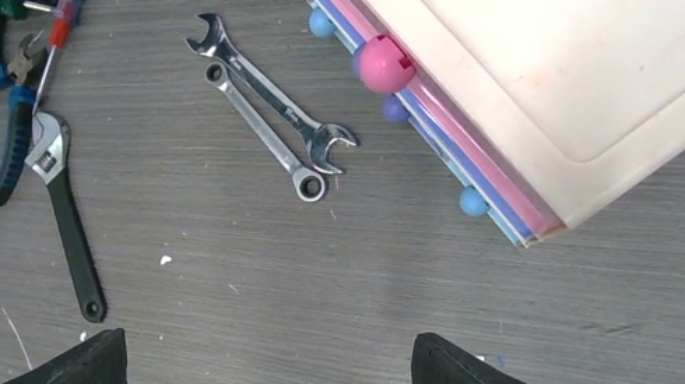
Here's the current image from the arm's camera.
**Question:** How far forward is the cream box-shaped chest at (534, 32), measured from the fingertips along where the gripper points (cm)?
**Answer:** 4.6 cm.

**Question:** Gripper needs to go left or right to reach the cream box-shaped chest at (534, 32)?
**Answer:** Right.

